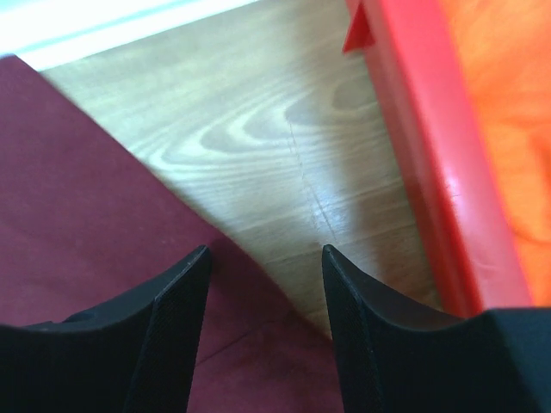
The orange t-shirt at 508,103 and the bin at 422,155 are 0.052 m apart.
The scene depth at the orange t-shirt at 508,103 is 0.112 m.
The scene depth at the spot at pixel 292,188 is 0.159 m.
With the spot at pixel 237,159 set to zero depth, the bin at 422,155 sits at -0.074 m.
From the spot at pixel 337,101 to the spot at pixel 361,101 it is 0.011 m.
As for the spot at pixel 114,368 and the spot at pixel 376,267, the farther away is the spot at pixel 376,267.
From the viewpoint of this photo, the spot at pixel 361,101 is 0.160 m away.
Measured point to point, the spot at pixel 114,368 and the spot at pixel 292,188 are 0.111 m apart.
